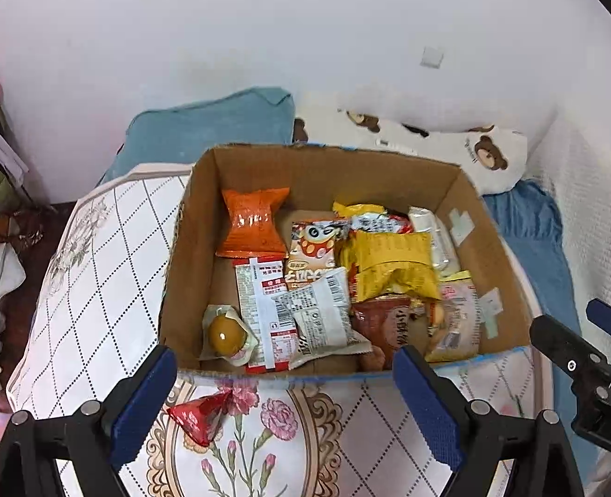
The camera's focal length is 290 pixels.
<question>Depth to the floral-patterned table near (x=105, y=248), please. In m, please.</question>
<answer>0.31 m</answer>
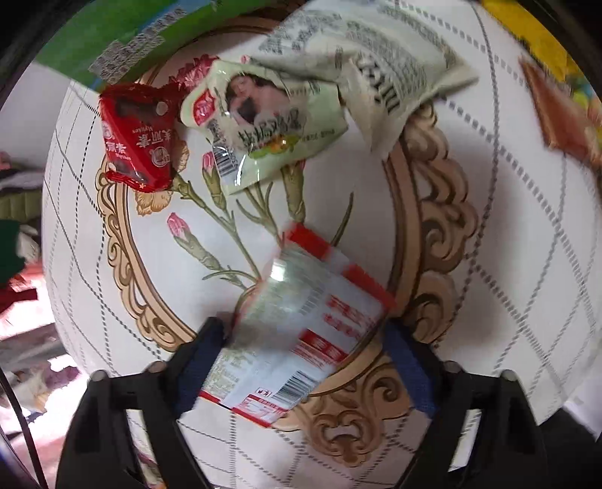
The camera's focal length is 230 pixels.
<question>Depth to pixel (x=474, y=311), please. In m, please.</question>
<answer>0.11 m</answer>
